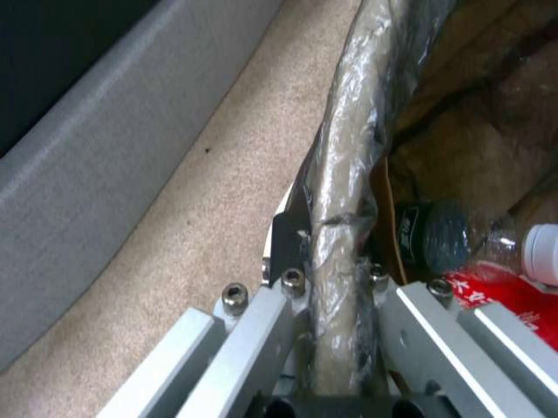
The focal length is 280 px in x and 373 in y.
range to point (x=183, y=168): 50.3 centimetres
point (x=185, y=266) depth: 42.2 centimetres
point (x=14, y=209) z-depth: 32.3 centimetres
measured distance point (x=120, y=160) to point (x=185, y=266): 14.8 centimetres
